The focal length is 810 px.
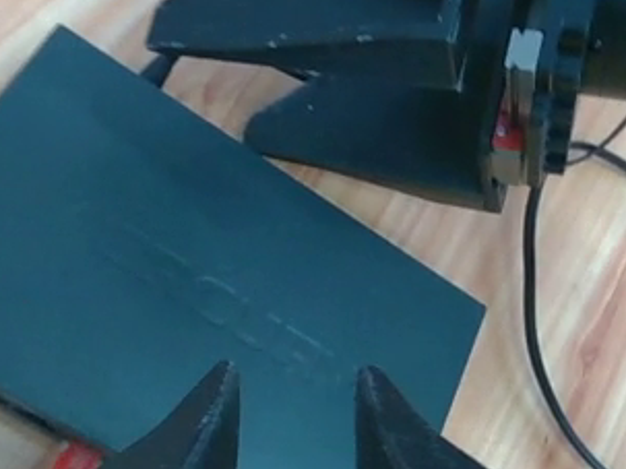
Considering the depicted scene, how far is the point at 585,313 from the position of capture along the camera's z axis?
31.3 cm

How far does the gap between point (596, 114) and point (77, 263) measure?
0.244 metres

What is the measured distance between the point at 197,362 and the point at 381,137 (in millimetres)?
93

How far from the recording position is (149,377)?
20.9 centimetres

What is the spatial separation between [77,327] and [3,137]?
0.056 m

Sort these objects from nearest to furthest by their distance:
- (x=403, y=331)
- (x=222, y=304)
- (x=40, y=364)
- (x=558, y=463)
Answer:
(x=40, y=364) → (x=222, y=304) → (x=403, y=331) → (x=558, y=463)

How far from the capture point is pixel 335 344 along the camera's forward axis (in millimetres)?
235

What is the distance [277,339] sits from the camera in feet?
0.748

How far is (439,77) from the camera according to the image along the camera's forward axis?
0.563ft

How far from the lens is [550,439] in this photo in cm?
28.5

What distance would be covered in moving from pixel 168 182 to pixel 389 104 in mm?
76

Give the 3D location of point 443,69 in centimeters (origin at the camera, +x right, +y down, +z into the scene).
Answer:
(2.7, -3.4, 16.8)

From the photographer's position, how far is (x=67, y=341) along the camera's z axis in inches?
8.02

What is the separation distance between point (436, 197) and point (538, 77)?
84 mm

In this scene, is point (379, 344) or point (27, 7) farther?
point (27, 7)

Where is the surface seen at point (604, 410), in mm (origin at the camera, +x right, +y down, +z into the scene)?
(109, 66, 300)

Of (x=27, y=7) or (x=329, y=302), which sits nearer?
(x=329, y=302)

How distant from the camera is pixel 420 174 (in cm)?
25.2

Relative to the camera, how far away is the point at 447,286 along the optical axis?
0.849 feet

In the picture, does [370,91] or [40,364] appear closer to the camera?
[40,364]

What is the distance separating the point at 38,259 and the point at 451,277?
0.485 ft

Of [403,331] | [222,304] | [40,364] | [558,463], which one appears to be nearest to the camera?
[40,364]

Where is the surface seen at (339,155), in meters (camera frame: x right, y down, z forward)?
(0.008, -0.025, 0.259)
